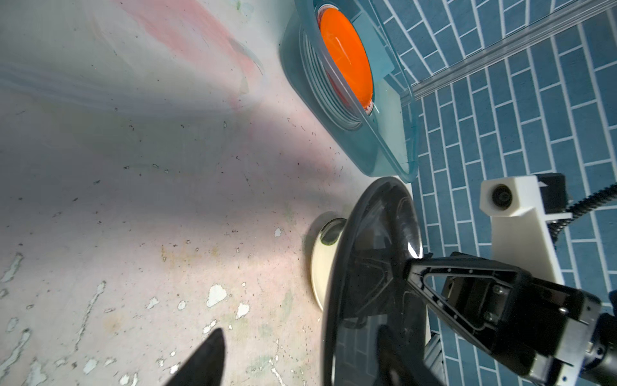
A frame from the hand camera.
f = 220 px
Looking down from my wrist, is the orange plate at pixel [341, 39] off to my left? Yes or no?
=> no
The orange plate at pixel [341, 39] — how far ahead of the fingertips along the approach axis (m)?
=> 0.401 meters
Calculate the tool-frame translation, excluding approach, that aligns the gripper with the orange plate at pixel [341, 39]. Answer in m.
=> right by 0.078 meters and up by 0.169 meters
